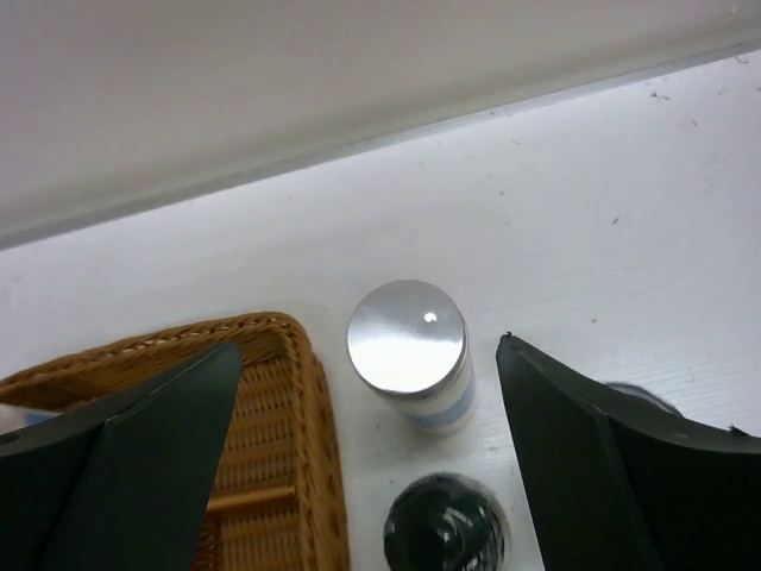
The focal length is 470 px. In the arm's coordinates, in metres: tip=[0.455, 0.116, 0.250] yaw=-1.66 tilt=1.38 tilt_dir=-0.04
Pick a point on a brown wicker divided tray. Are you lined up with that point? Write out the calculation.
Brown wicker divided tray: at (276, 512)
Spot straight below the gripper: (458, 458)
Error right in the image ≈ -0.135 m
Error up in the image ≈ -0.032 m
Image right, in the arm's axes = (cos(yaw), sin(yaw)) = (cos(-1.66), sin(-1.66)) = (-0.089, -0.996)
Image up, in the arm's axes = (-sin(yaw), cos(yaw)) = (0.996, -0.089)
Move = error right * image right + error up * image up = -0.135 * (-0.089, -0.996) + (-0.032) * (0.996, -0.089) = (-0.020, 0.137) m
Target = tip + move = (0.455, 0.116) + (-0.020, 0.137) = (0.435, 0.253) m
Length of the move = sqrt((-0.020)^2 + 0.137^2) = 0.138 m
Lined up (within 0.02 m)? 0.138 >= 0.02, so no
